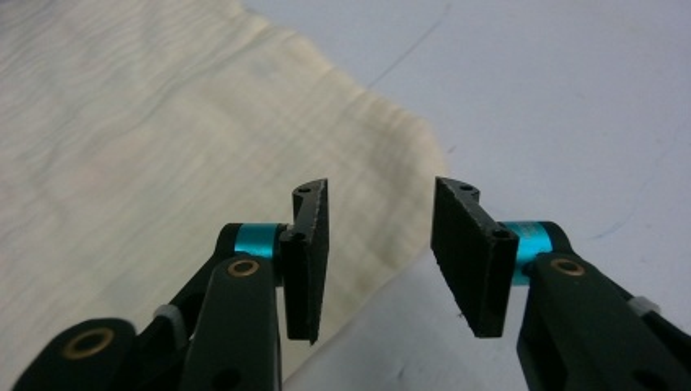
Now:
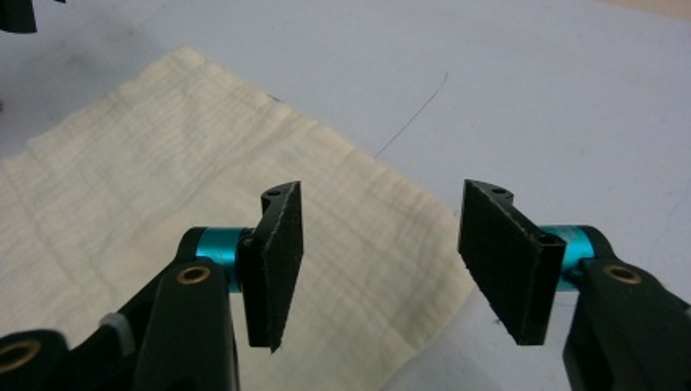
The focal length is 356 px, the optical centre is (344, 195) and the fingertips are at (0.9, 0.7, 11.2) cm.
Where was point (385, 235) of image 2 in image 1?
[361, 156]
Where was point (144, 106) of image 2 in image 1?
[92, 4]
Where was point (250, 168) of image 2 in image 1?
[217, 79]
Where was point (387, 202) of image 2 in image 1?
[363, 122]
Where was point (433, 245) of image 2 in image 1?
[409, 164]
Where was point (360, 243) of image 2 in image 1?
[337, 165]
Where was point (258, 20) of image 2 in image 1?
out of view
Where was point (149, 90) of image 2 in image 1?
out of view
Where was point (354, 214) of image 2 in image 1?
[330, 134]
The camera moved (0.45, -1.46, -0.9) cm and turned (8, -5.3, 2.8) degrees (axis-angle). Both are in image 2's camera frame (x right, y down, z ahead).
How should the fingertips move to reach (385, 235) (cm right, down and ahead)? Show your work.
Same point in image 1: (361, 156)
Lens distortion: small
Corrected for the turn = (361, 156) rotated by (-8, 5.3, -2.8) degrees = (393, 204)
Disparity in y = 204 − 235 = -31 px
Pixels from centre = 204 − 195 = 9 px
Depth = (focal length × move down − pixels from centre × move ahead) / disparity = (356 × (-1.46) − 9 × (-0.9)) / (-31) = (-519.76 − (-8.1)) / (-31) = -511.66 / (-31) = 16.5 cm
Right of the camera = (x − centre x) × depth / focal length = (385 − 344) × 16.5 / 356 = 1.9 cm
Down from the camera = (y − centre y) × depth / focal length = (235 − 195) × 16.5 / 356 = 1.9 cm
Offset = (right, down, depth) − fingertips = (1.9, 1.9, 16.5) − (0.9, 0.7, 11.2) = (1.0, 1.2, 5.3) cm
Between the fingers? no
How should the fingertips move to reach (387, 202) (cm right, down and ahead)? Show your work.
Same point in image 1: (363, 122)
Lens distortion: small
Corrected for the turn = (363, 122) rotated by (-8, 5.3, -2.8) degrees = (393, 171)
Disparity in y = 171 − 202 = -31 px
Pixels from centre = 171 − 195 = -24 px
Depth = (focal length × move down − pixels from centre × move ahead) / disparity = (356 × (-1.46) − (-24) × (-0.9)) / (-31) = (-519.76 − 21.6) / (-31) = -541.36 / (-31) = 17.5 cm
Right of the camera = (x − centre x) × depth / focal length = (387 − 344) × 17.5 / 356 = 2.1 cm
Down from the camera = (y − centre y) × depth / focal length = (202 − 195) × 17.5 / 356 = 0.3 cm
Offset = (right, down, depth) − fingertips = (2.1, 0.3, 17.5) − (0.9, 0.7, 11.2) = (1.2, -0.4, 6.3) cm
Between the fingers? no
